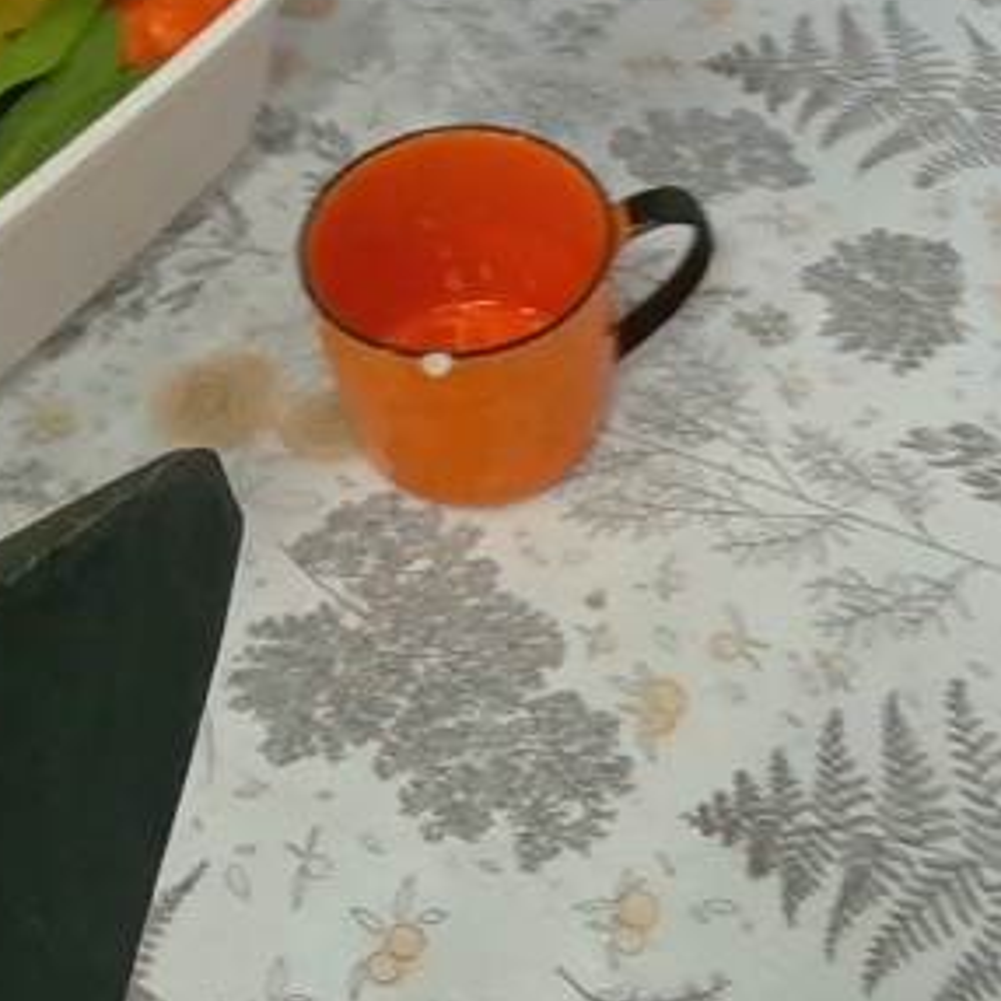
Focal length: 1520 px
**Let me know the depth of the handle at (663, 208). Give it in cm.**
45.3 cm

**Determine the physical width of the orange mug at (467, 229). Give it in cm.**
10.3 cm

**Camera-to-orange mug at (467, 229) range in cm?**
48.3 cm

